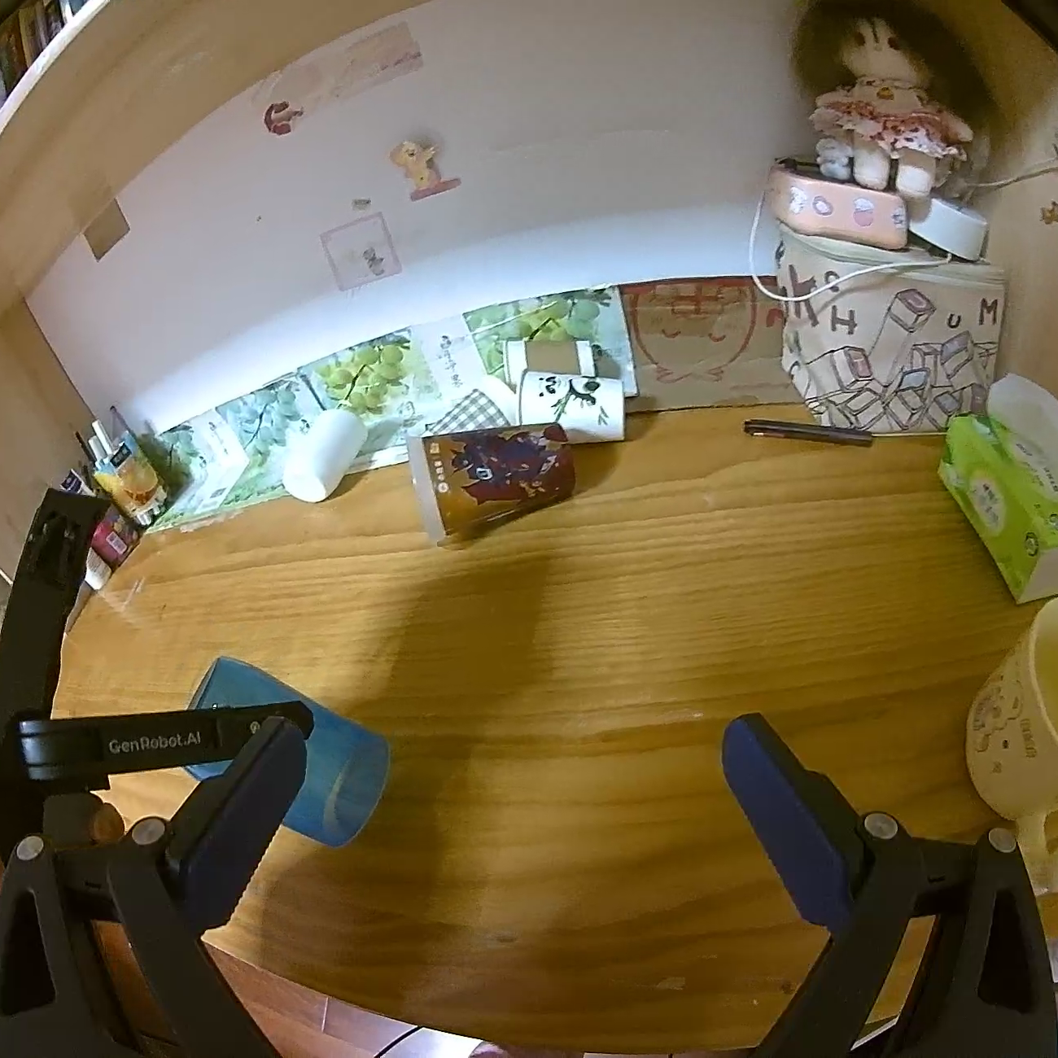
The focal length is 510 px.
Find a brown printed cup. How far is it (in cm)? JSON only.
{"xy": [478, 479], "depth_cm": 34.3}
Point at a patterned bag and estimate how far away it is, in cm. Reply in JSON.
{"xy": [895, 351], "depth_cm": 28.3}
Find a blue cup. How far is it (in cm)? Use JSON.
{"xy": [347, 762], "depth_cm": 22.3}
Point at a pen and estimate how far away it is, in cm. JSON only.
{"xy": [759, 427], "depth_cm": 37.6}
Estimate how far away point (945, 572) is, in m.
0.25
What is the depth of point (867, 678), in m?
0.23
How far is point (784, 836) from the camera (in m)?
0.08
